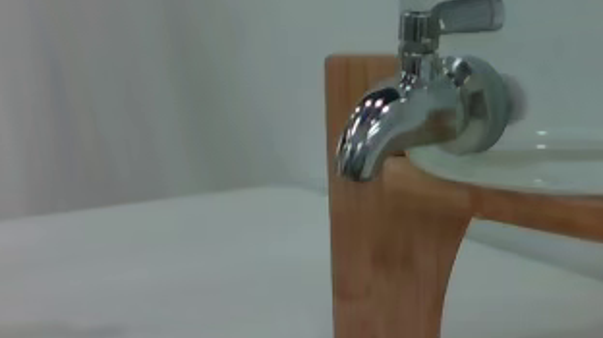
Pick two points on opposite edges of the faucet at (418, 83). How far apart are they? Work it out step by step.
True size: about 4.4 cm
Edge pixels: (402, 17), (434, 144)
Size in the image = sqrt((434 - 402)^2 + (144 - 17)^2) = 131 px
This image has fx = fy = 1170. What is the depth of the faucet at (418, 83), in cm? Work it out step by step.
Depth = focal length * true size / size in the image = 1170 * 4.4 / 131 = 39.3 cm
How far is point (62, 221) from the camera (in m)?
0.863
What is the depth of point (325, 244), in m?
0.781
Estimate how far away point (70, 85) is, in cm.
132.0
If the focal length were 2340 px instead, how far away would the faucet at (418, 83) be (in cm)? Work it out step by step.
Depth = focal length * true size / size in the image = 2340 * 4.4 / 131 = 78.6 cm
